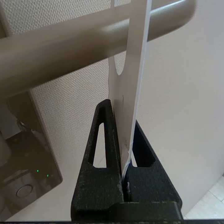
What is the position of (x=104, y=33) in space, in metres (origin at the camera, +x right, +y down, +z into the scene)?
(-0.004, -0.040, 0.103)

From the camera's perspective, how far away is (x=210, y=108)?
473 mm

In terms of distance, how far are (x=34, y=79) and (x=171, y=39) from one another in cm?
22.2

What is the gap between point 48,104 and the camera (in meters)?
0.20

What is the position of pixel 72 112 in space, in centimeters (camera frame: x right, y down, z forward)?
(-4.3, 0.1, 22.0)

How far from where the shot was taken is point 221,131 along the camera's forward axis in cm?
62.5

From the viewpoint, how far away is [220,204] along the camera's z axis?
0.97m

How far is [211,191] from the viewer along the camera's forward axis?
1.02 meters

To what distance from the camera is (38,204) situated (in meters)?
0.26

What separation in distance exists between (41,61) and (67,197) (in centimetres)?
24.7

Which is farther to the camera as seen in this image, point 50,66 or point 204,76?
point 204,76

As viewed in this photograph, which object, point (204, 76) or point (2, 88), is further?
point (204, 76)

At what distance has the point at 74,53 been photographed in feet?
0.32

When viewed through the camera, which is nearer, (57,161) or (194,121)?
(57,161)

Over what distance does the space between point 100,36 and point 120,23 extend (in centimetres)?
1.3

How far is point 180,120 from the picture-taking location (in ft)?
1.32

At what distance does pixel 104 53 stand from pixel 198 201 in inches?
41.40
